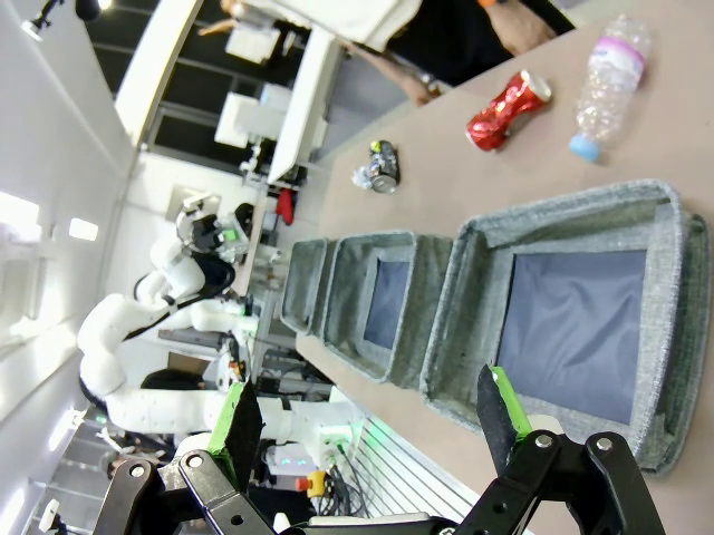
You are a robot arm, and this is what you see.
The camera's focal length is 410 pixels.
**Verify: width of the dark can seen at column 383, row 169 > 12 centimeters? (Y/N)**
N

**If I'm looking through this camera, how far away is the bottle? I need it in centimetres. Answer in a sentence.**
I'd say 30.2 centimeters.

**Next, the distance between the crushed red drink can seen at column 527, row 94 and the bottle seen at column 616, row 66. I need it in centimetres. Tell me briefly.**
Just about 14.0 centimeters.

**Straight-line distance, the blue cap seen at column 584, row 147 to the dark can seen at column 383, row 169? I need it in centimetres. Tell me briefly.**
Straight line: 48.8 centimeters.

